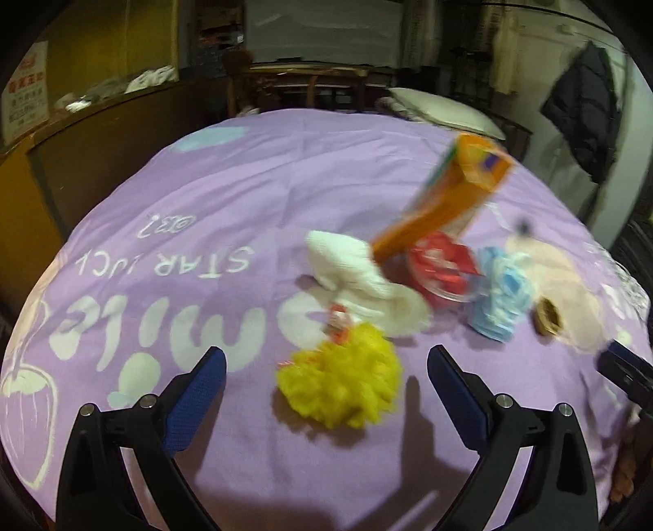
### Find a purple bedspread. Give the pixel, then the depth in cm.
203,204, 21.9 cm

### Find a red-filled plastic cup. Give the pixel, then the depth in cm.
443,268, 14.1 cm

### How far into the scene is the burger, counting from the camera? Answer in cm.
not in this picture

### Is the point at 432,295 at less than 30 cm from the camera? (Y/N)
Y

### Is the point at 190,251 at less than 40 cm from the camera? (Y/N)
Y

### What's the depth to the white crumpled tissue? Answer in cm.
13.7 cm

